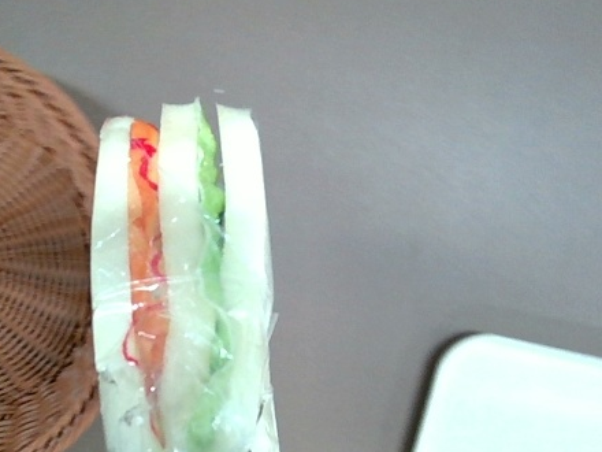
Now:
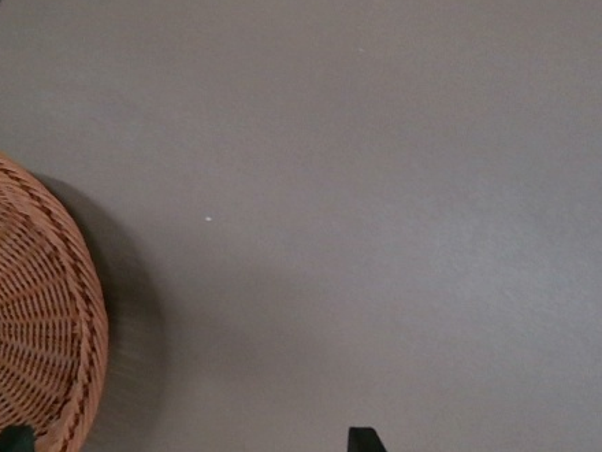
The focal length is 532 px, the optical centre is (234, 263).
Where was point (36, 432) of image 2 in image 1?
[59, 364]
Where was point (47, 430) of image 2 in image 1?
[72, 360]
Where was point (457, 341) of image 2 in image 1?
[503, 183]
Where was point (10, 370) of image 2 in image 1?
[17, 300]
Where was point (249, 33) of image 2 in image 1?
out of view
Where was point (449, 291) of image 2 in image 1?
[489, 131]
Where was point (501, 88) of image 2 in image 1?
out of view
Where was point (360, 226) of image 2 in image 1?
[389, 74]
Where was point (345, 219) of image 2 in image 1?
[372, 69]
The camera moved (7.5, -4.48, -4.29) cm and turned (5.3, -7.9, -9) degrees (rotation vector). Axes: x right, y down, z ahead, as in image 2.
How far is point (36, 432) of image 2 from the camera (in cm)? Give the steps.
In image 1: (59, 364)
Lens distortion: small
Corrected for the turn = (59, 364) rotated by (-5.3, 7.9, 9) degrees = (117, 388)
Disparity in x = 117 − 36 = 81 px
Pixels from centre = 117 − 234 = -117 px
Depth = (focal length × move right − pixels from centre × move ahead) ÷ disparity = (532 × 7.5 − (-117) × (-4.29)) ÷ 81 = (3990 − 501.93) ÷ 81 = 3488.07 ÷ 81 = 43.1 cm
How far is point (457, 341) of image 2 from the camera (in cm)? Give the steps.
In image 1: (503, 183)
Lens distortion: small
Corrected for the turn = (503, 183) rotated by (-5.3, 7.9, 9) degrees = (607, 280)
Disparity in x = 607 − 457 = 150 px
Pixels from centre = 607 − 234 = 373 px
Depth = (focal length × move right − pixels from centre × move ahead) ÷ disparity = (532 × 7.5 − 373 × (-4.29)) ÷ 150 = (3990 − (-1600.17)) ÷ 150 = 5590.17 ÷ 150 = 37.3 cm
